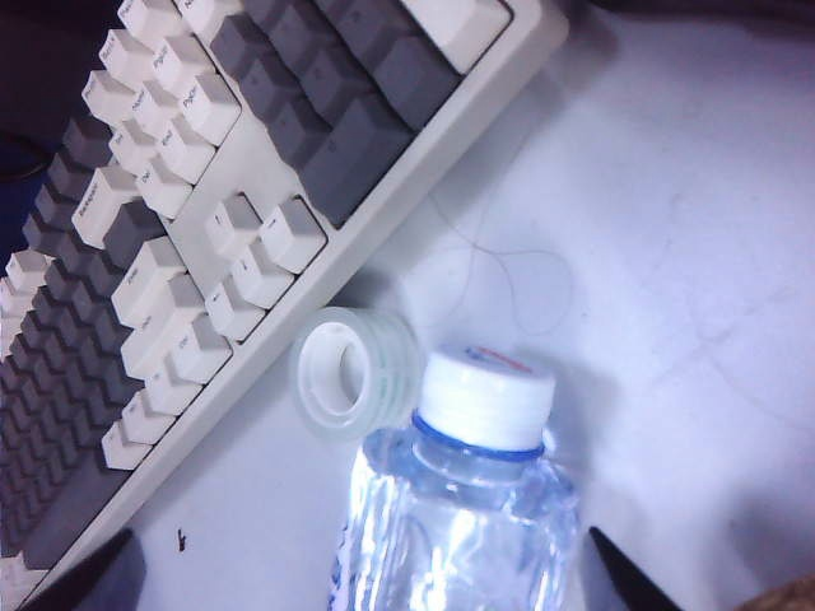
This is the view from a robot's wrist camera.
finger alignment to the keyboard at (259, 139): 4.4 centimeters left / 2.9 centimeters up
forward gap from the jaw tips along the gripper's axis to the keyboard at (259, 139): 12.5 centimeters
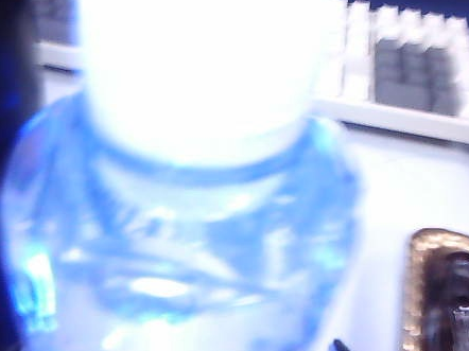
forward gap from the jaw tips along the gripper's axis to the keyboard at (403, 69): 28.5 centimeters
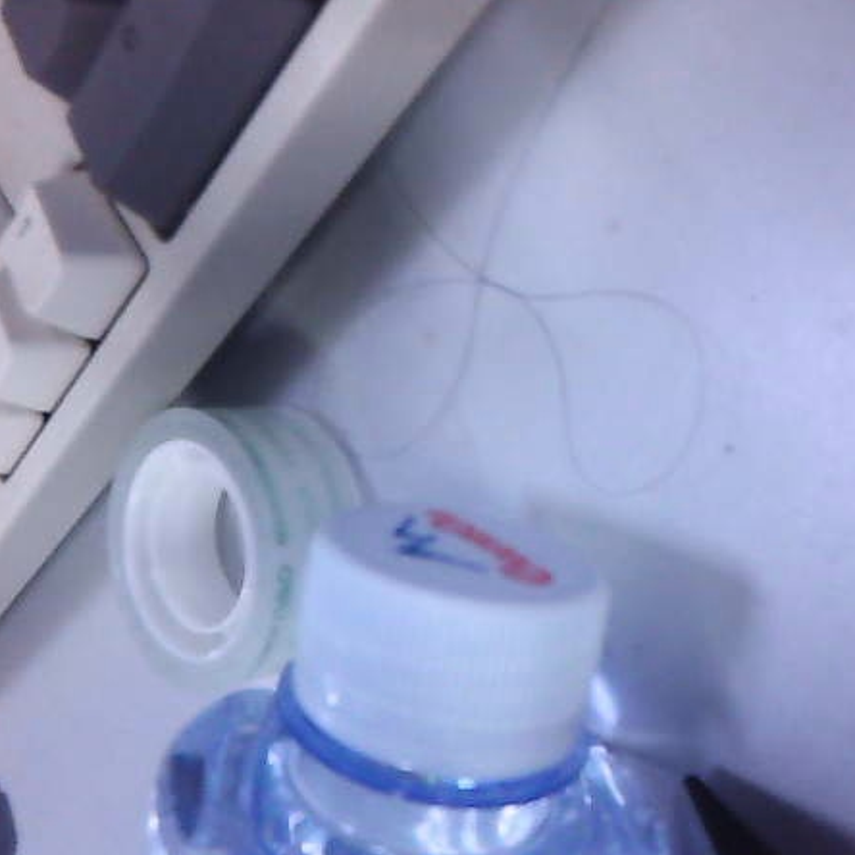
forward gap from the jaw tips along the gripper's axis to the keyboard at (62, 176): 6.0 centimeters
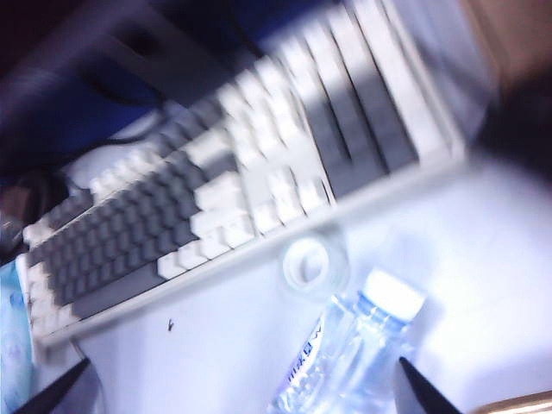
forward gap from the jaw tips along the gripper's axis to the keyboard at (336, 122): 19.4 centimeters
